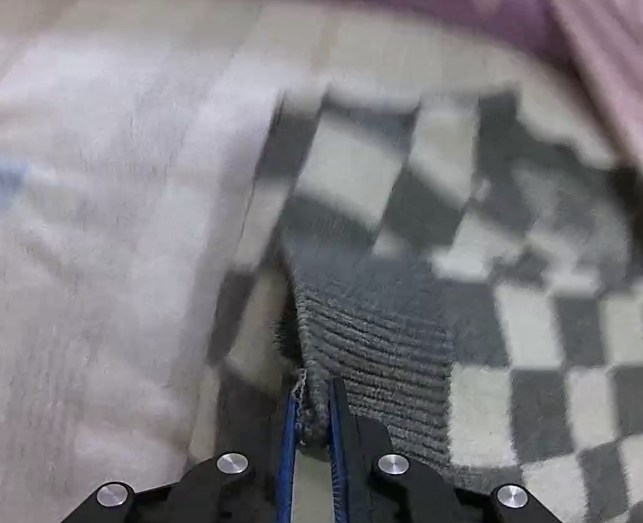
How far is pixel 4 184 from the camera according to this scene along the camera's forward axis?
18.3cm

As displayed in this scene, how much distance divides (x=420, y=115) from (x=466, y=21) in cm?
13.1

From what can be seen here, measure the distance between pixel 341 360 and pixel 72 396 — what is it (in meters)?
0.135

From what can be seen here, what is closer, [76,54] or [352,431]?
[352,431]

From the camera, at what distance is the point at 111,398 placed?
0.158 metres

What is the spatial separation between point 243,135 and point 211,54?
0.273 feet

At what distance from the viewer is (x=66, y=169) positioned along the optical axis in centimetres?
19.4

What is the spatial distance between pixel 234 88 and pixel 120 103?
7.7 centimetres

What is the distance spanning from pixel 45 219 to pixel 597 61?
0.443m

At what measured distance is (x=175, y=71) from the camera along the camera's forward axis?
0.231 meters

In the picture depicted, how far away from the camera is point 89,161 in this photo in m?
0.198

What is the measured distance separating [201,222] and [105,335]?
0.251 feet

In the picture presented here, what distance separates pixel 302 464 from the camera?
0.431 feet

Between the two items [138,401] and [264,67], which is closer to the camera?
[138,401]

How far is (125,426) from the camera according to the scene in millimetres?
154

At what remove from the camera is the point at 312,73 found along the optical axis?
244 millimetres

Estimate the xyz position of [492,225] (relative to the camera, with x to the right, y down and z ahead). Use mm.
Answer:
(104, -23, 221)

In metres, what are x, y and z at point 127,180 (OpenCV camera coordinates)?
(-0.109, -0.048, 0.197)

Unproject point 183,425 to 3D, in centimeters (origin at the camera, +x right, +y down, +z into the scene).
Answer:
(-6.4, 7.5, 15.9)

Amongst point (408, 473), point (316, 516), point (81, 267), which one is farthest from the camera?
point (81, 267)

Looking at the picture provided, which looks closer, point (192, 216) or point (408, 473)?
point (408, 473)

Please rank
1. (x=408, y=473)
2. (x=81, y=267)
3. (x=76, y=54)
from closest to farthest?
(x=408, y=473)
(x=81, y=267)
(x=76, y=54)

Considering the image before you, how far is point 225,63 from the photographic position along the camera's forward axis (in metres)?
0.239
